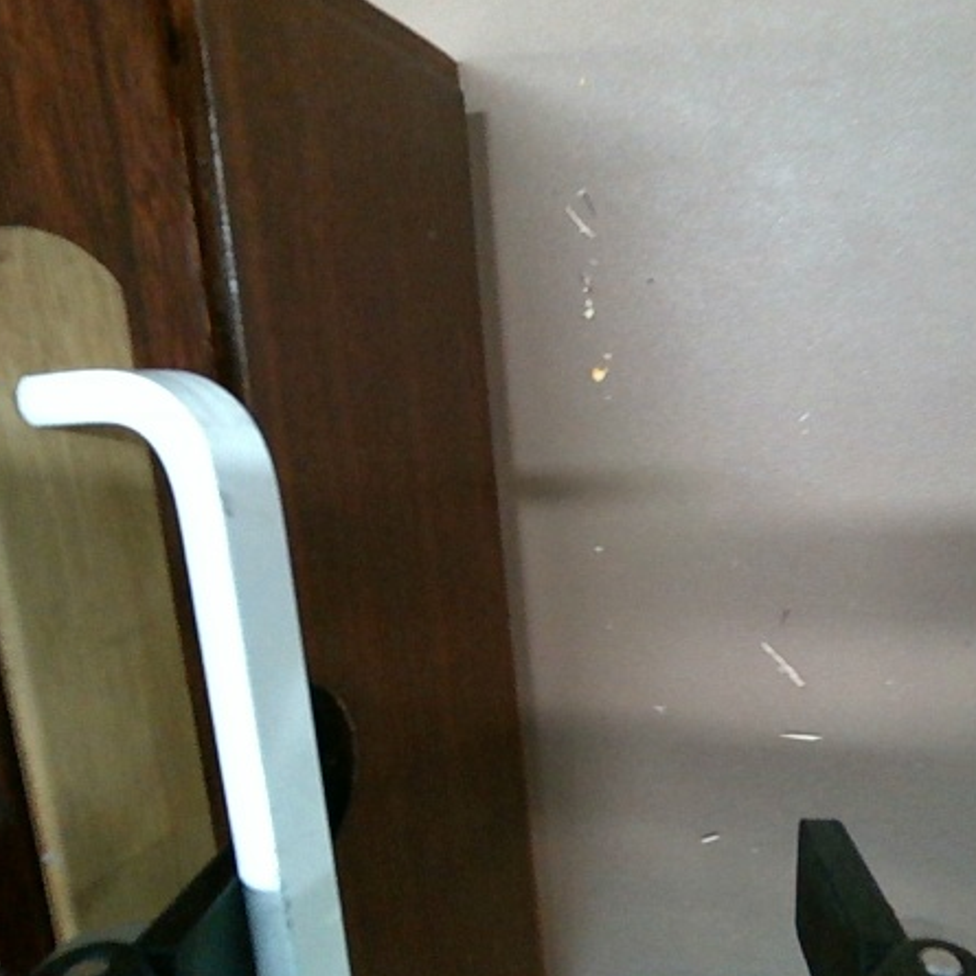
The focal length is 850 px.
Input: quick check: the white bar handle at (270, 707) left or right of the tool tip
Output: My answer: left.
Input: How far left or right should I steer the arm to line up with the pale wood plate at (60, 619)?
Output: For the pale wood plate at (60, 619): 0.073 meters left.
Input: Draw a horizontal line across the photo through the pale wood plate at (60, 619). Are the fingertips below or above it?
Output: In the photo, the fingertips are below the pale wood plate at (60, 619).
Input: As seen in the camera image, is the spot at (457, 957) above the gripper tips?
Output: No.
